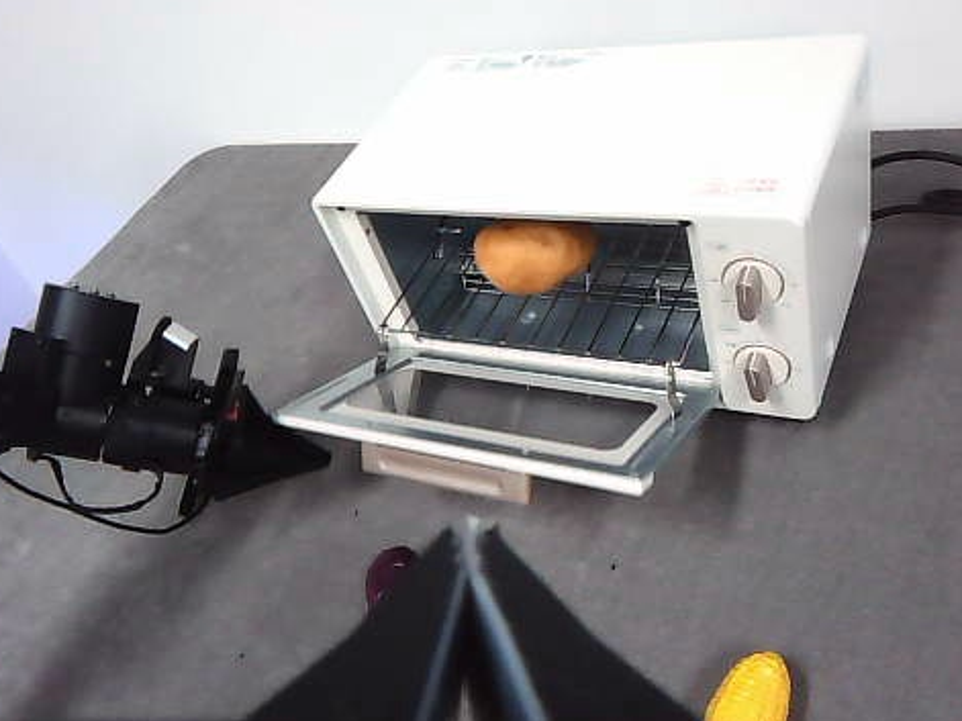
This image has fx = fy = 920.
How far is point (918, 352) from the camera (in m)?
0.69
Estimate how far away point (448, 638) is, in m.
0.10
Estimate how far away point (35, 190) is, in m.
1.47
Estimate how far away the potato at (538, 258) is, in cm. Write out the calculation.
Physical size ≈ 8.6 cm
Endpoints: (474, 258), (591, 258)
Apparent size = 591 − 474 = 117 px
Depth = focal length × physical size ÷ apparent size = 920 × 8.6 ÷ 117 = 67.6 cm
